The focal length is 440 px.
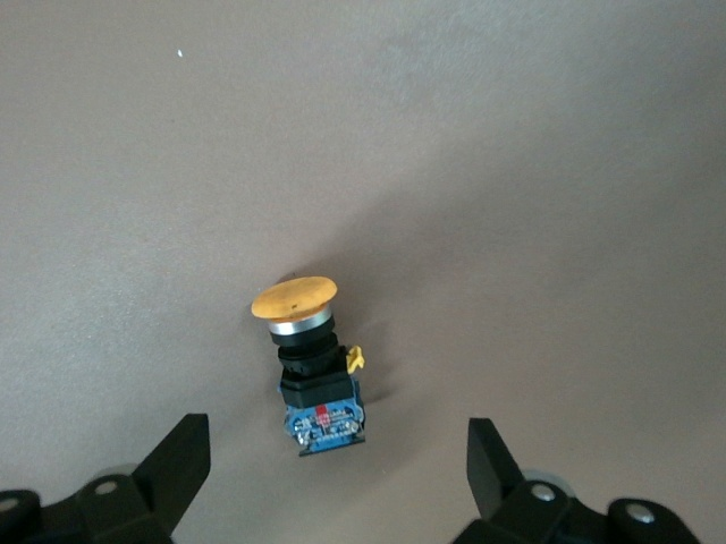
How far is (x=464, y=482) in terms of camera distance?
24.4 cm

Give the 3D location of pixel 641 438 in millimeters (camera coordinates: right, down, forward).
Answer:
(155, 91, 246)

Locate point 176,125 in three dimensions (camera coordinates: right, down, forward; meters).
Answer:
(-0.085, -0.068, 0.195)

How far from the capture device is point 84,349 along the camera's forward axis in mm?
214

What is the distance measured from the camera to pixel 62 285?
207 mm

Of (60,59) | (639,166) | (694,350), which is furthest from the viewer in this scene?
(694,350)

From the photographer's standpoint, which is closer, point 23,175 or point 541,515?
point 541,515

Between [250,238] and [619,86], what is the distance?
189 mm

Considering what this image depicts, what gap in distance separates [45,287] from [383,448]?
186mm

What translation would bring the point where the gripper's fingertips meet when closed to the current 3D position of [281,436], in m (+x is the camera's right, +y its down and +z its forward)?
(-0.034, 0.022, 0.067)

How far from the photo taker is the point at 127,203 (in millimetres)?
201

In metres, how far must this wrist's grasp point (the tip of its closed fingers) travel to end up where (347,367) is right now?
0.040

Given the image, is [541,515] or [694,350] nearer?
[541,515]

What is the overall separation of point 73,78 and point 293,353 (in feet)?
0.500

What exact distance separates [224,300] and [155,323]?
3.5 cm

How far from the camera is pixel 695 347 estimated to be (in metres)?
0.236

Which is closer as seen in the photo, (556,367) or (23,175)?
(23,175)

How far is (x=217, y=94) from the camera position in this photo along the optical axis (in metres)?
0.194

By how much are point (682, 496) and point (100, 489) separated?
302mm

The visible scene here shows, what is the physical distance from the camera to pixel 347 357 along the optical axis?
0.208 meters

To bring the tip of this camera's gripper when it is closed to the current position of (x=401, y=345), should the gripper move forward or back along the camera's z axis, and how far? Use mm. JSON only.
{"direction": "forward", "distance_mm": 61}

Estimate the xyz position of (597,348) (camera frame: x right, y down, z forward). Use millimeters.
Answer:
(123, 38, 233)

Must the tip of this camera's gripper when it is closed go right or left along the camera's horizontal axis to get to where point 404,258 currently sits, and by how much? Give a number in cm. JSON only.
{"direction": "right", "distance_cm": 2.9}

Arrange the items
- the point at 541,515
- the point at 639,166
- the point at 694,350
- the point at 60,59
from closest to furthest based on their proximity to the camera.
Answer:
the point at 541,515 → the point at 60,59 → the point at 639,166 → the point at 694,350

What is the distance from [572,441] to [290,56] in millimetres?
245

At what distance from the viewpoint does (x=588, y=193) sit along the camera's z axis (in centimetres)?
21.5

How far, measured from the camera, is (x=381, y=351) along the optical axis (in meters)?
0.226
